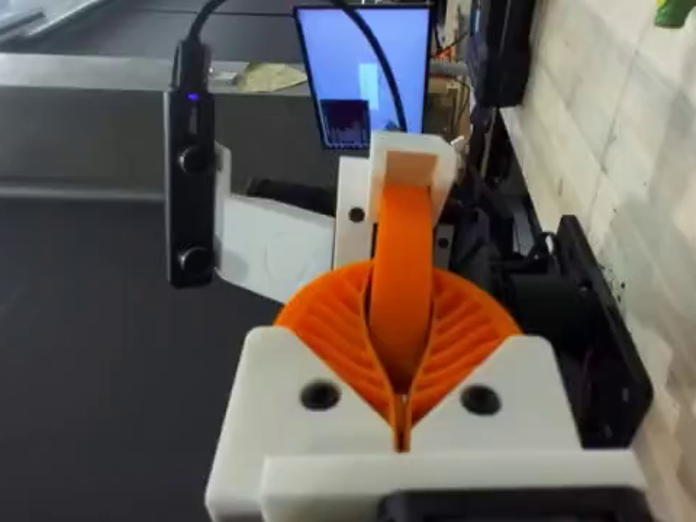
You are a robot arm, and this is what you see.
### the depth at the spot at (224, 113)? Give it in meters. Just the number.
3.26

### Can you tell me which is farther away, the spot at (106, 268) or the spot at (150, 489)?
spot at (106, 268)

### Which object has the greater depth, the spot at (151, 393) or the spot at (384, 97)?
spot at (151, 393)

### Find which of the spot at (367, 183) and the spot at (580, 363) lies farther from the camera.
spot at (580, 363)

